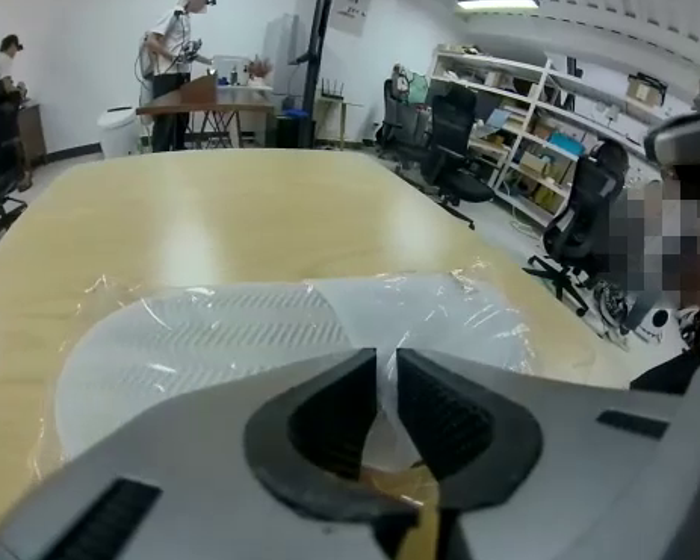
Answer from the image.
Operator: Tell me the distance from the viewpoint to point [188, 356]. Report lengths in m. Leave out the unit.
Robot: 0.124
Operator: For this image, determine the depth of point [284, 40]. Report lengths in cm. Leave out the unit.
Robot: 146.1
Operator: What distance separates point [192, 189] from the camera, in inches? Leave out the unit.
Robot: 9.7
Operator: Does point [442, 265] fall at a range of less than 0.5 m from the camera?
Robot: Yes.
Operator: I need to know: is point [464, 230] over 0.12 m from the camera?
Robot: Yes.
